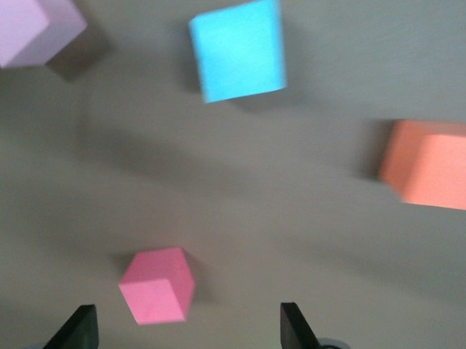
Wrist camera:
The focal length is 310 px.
In this camera frame, the fingers aim at the orange cube at (x=423, y=168) once they move up.
In this camera frame, the fingers aim at the light blue block at (x=237, y=42) once they move up.
With the gripper as reference, the light blue block at (x=237, y=42) sits to the right.
The Euclidean distance from the gripper fingertips to the pink block at (x=157, y=283) is 17 cm.
With the gripper as reference, the orange cube at (x=423, y=168) sits to the right.
Depth-wise, along the approach, the light blue block at (x=237, y=42) lies in front of the fingers by 7 cm.
The fingertips would come level with the orange cube at (x=423, y=168) after a forward move of 8 cm.
